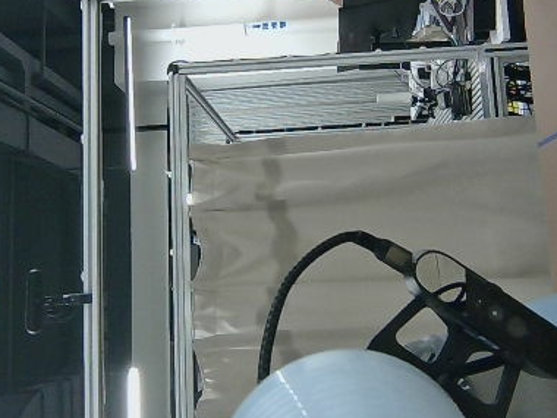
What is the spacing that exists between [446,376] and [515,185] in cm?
164.3

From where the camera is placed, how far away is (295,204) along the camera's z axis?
196.2 cm

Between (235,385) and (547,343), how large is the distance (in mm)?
1665

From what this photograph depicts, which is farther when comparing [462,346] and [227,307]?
[227,307]

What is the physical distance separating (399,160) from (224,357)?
29.32 inches

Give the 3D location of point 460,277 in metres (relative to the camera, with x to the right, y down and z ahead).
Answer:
(0.104, 0.039, 0.386)

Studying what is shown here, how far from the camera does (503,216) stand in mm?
1902

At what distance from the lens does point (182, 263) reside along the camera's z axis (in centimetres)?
196.7

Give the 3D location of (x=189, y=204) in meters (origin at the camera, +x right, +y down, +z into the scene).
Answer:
(-0.259, -0.014, 1.992)

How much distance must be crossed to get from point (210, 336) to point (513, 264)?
0.873m

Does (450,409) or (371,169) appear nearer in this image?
(450,409)

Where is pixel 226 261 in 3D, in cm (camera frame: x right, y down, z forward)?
(-15.0, 15.2, 197.6)

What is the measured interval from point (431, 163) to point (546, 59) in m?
0.687

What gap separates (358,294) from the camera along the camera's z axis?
6.316ft

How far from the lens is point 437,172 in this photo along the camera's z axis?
75.75 inches

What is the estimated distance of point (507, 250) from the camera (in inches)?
74.64

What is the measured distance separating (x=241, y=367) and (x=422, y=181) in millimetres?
736

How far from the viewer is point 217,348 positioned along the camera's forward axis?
1940mm

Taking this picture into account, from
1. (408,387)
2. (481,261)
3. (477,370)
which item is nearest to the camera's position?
(408,387)

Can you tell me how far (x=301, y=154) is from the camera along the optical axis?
1967 mm

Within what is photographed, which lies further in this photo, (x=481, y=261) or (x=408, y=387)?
(x=481, y=261)

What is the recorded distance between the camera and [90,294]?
1.370m

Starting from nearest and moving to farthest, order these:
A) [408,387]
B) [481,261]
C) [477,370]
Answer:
[408,387] → [477,370] → [481,261]
